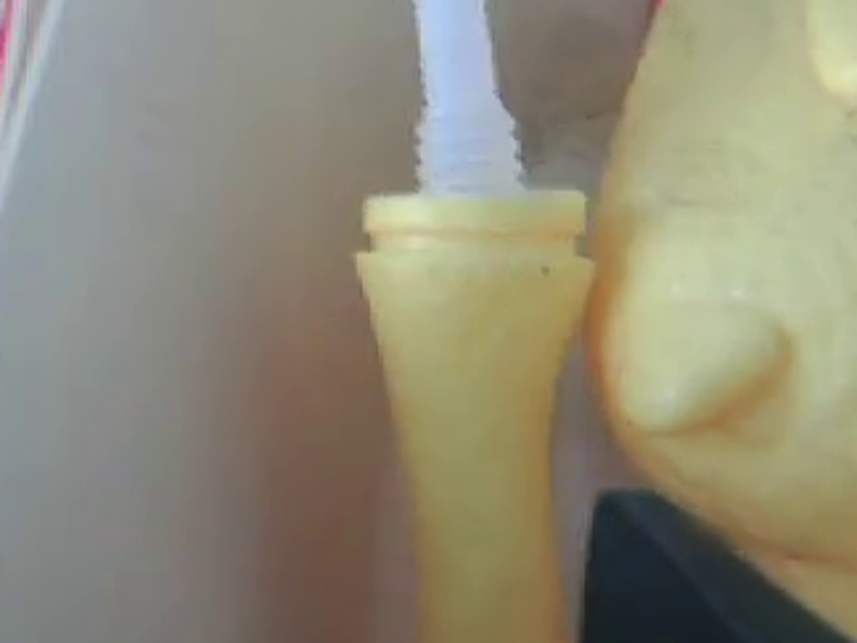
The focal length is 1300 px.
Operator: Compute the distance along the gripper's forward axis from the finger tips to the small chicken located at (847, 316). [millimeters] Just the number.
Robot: 77
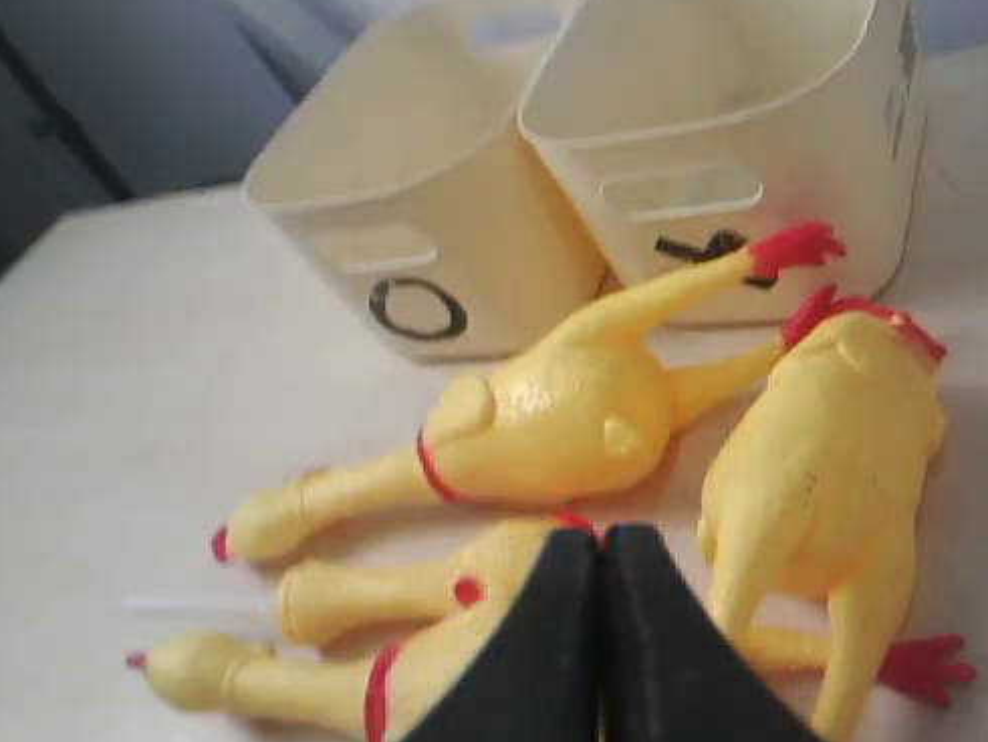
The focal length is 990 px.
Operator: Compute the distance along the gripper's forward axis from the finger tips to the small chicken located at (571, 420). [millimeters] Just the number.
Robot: 294
